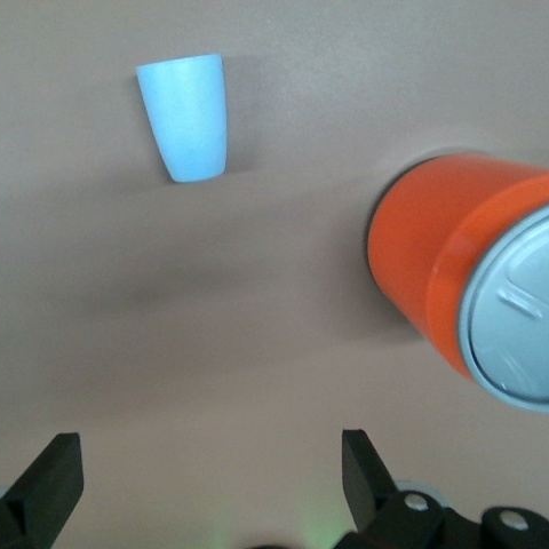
To stop the cup at (x=184, y=96) from being pushed sideways into the orange can at (x=486, y=245), which side of the cup at (x=184, y=96) should a stopper go on, left or right, as the camera sees it?
Options: left | right
right
Suppose the orange can at (x=486, y=245) stays put and the cup at (x=184, y=96) is blown toward it. Would the cup at (x=184, y=96) drift to the right in the photo?
Options: yes | no
yes
